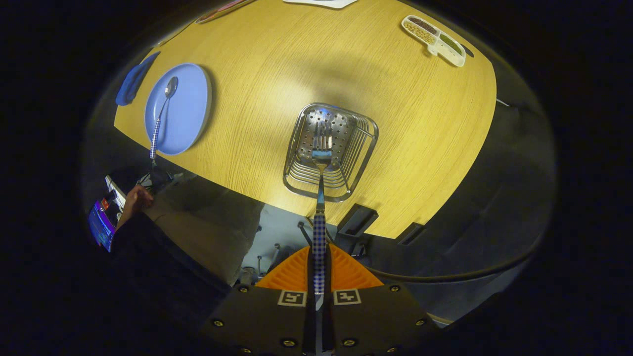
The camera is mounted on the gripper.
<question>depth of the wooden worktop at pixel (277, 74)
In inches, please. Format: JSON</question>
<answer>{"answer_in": 7}</answer>
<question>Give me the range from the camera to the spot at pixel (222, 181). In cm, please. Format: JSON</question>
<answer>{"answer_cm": 27}</answer>
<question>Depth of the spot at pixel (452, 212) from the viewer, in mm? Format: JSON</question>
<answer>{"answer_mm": 440}</answer>
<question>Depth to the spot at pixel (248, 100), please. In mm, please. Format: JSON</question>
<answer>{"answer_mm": 199}</answer>
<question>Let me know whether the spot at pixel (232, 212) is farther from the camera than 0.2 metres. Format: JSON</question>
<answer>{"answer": true}</answer>
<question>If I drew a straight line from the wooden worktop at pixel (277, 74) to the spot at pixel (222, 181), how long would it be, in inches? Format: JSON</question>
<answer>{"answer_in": 9}</answer>
